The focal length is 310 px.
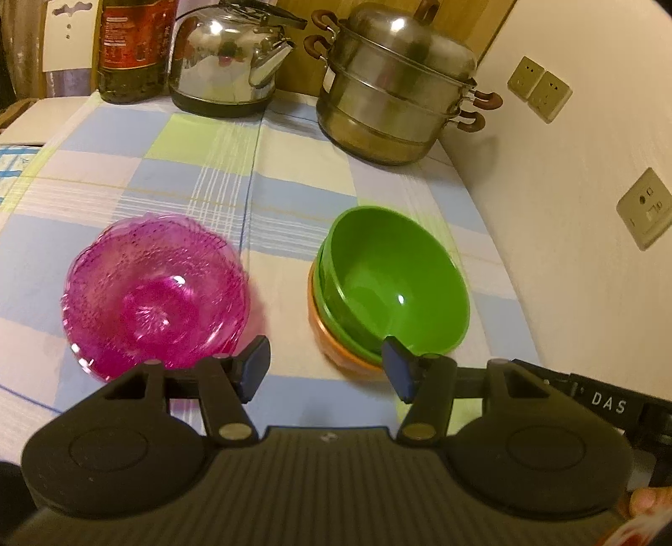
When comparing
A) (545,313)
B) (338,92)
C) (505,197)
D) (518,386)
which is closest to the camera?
(518,386)

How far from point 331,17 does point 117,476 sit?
719 millimetres

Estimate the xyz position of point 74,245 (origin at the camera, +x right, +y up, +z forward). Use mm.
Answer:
(-308, 24, 287)

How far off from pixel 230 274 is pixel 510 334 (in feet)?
1.388

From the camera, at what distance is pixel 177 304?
29.1 cm

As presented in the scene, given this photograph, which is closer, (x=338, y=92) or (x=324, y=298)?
(x=324, y=298)

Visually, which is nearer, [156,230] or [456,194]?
[156,230]

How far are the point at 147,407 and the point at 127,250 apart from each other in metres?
0.281

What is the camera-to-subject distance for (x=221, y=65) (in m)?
0.450

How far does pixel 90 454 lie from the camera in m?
0.041

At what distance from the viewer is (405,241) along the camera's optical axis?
0.321m

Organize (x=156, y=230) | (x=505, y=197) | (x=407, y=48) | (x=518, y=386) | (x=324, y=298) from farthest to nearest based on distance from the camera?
(x=505, y=197) → (x=407, y=48) → (x=156, y=230) → (x=324, y=298) → (x=518, y=386)

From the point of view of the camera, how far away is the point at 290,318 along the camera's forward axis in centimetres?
33.7

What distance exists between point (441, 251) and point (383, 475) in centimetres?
28.6

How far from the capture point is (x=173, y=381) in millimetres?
82

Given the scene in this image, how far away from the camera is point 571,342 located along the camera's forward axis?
1.216ft

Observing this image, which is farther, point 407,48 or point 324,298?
point 407,48

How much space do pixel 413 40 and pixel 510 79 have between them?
307mm

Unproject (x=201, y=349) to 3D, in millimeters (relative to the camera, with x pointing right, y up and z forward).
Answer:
(-113, -76, 259)

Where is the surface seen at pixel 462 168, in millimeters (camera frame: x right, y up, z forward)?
(331, 238, 690)

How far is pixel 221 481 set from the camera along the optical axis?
1.72 inches

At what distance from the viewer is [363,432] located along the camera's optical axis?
60 millimetres

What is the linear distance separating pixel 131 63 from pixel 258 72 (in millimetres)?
253
